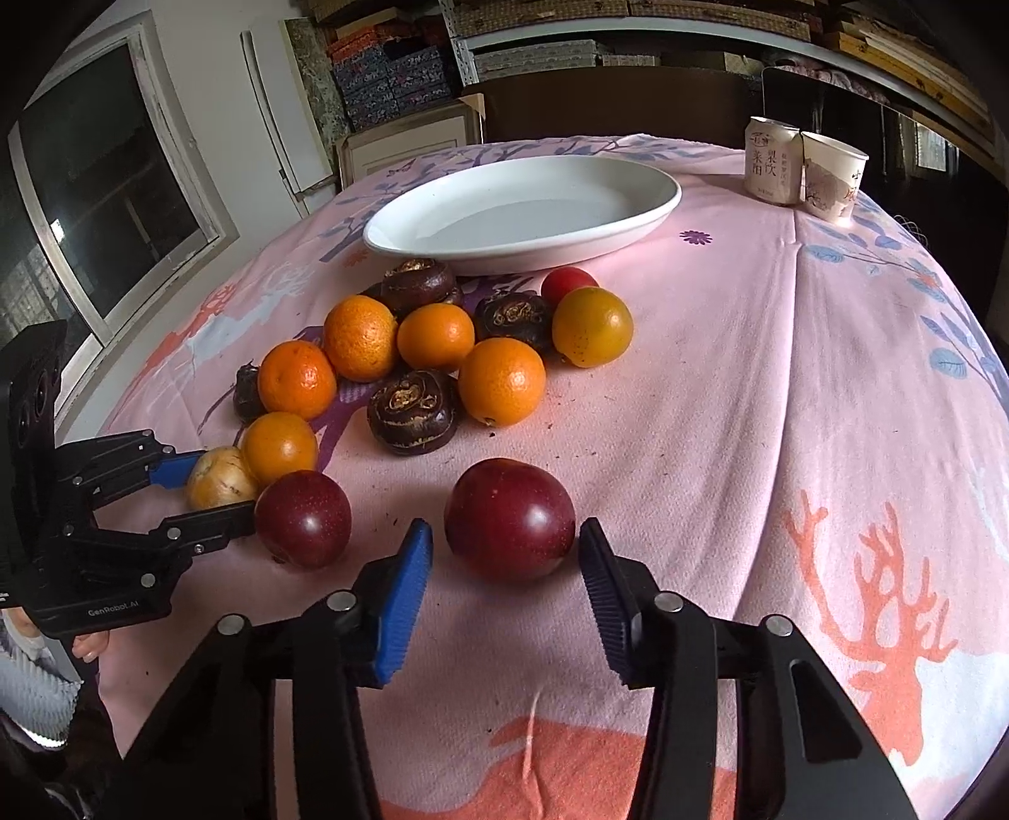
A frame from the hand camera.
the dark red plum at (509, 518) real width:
40 millimetres.
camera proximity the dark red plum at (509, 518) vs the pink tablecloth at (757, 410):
The dark red plum.
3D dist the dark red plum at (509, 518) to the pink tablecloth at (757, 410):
117 millimetres.
